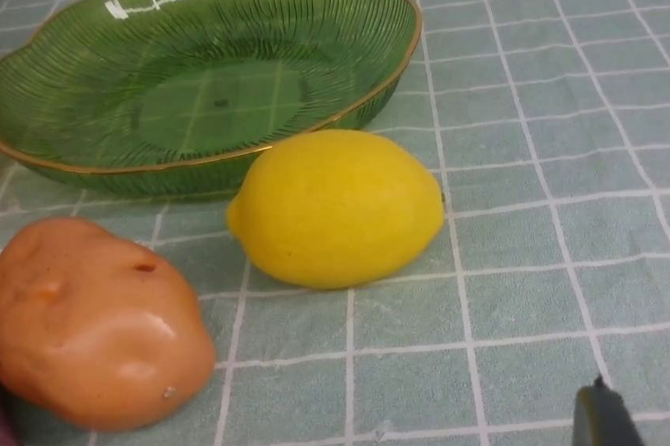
<question>Width across the lemon, please. Give it in cm. Tell me briefly.</question>
<answer>I'd estimate 9.0 cm.</answer>
<question>How far does the camera sit from the lemon in cm? Tell me briefly.</question>
<answer>It's roughly 27.6 cm from the lens.</answer>
